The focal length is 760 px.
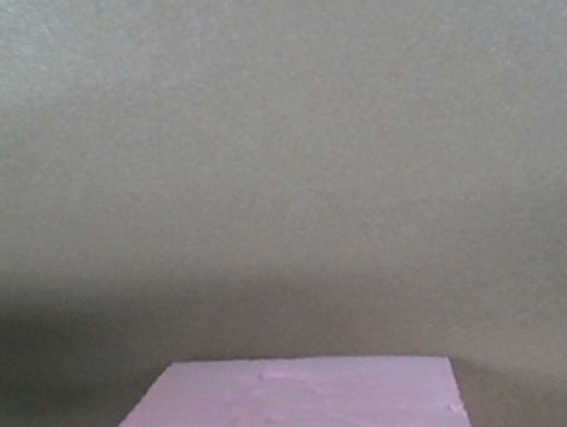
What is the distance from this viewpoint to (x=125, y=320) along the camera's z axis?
0.176 meters

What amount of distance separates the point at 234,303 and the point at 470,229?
55 mm

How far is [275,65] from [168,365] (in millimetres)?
72

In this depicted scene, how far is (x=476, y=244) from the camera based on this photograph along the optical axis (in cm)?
16.2

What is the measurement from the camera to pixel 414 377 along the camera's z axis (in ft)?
0.503

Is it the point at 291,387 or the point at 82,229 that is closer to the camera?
the point at 291,387

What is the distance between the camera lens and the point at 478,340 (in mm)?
164

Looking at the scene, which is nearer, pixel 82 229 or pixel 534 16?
pixel 534 16

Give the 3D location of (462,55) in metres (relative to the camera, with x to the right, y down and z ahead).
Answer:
(0.037, -0.033, 0.158)

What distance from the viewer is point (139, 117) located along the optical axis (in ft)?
0.557

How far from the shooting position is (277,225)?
168 millimetres

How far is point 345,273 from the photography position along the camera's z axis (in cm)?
16.7

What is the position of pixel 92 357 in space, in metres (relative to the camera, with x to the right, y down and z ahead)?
(-0.044, 0.034, 0.178)

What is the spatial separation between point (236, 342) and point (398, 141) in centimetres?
5.8

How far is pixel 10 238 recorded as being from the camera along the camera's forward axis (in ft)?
0.583

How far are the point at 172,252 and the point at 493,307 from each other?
0.073 m

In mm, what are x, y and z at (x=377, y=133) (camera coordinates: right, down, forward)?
(20, -17, 162)

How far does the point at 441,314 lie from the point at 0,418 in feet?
0.356

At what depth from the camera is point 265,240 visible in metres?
0.169

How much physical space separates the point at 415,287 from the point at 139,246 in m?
0.063
